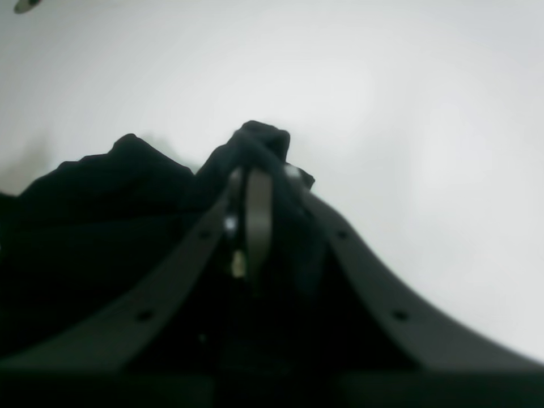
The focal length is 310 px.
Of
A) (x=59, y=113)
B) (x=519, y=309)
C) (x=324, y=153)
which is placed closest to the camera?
(x=519, y=309)

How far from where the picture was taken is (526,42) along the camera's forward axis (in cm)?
33.2

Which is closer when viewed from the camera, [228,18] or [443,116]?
[443,116]

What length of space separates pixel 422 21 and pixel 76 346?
1.519 feet

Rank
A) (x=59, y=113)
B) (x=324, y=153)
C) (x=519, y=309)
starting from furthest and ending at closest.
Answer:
(x=59, y=113) → (x=324, y=153) → (x=519, y=309)

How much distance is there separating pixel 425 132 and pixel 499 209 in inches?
3.90

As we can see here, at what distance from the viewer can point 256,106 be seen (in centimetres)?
37.6

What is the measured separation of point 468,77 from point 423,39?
0.250ft

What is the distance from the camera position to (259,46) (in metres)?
0.420

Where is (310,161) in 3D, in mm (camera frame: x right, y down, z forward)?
(41, -44, 327)

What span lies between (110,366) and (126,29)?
1.948 feet

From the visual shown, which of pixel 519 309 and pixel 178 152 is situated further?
pixel 178 152

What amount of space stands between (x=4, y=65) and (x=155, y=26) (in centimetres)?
28.8

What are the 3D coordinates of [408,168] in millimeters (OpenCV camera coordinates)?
(132, -35, 300)

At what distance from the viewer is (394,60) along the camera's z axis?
1.179 feet

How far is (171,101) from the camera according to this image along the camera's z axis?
41.1 centimetres

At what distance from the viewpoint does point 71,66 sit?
492 millimetres

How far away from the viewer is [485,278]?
0.245 metres

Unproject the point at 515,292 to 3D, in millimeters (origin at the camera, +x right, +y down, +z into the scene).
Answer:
(189, 68, 237)

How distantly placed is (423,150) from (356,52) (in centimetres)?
15.9

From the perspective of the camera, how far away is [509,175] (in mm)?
276

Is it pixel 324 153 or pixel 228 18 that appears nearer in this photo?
pixel 324 153

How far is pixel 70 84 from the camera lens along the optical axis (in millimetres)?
474
